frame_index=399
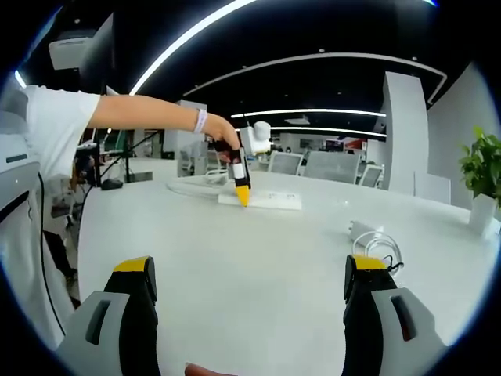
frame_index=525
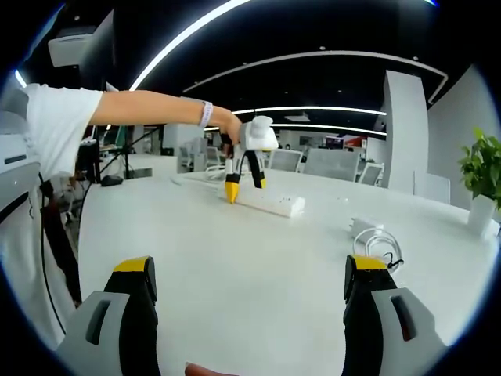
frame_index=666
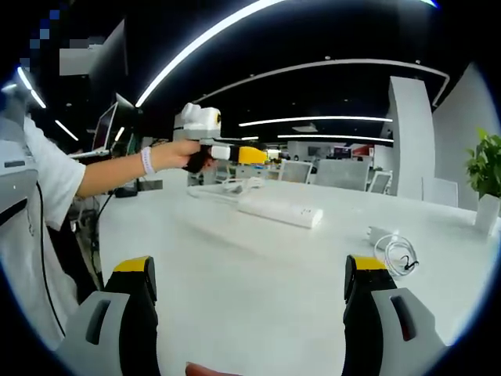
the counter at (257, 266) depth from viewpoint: 196 mm
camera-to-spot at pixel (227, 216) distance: 385 mm
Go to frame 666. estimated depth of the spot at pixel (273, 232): 308 mm
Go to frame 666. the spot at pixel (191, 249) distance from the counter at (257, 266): 103 mm
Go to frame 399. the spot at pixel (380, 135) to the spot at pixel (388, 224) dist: 5547 mm
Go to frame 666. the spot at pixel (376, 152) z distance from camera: 4070 mm
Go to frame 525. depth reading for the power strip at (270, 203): 342 mm
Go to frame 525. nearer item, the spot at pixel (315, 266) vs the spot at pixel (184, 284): the spot at pixel (184, 284)
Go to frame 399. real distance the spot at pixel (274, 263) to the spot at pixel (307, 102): 4990 mm
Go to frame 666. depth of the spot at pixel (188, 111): 300 mm
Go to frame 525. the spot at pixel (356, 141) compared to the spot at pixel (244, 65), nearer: the spot at pixel (244, 65)
